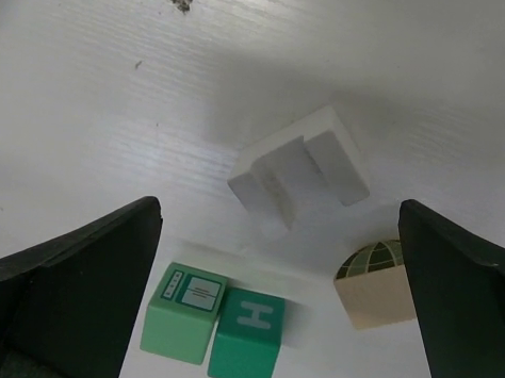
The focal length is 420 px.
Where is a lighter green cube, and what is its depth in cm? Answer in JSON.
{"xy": [183, 307], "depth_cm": 18.2}
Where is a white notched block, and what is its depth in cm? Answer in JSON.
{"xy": [319, 138], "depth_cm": 15.7}
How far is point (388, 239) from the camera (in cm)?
19.1
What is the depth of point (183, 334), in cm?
18.3
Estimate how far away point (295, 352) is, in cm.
22.3
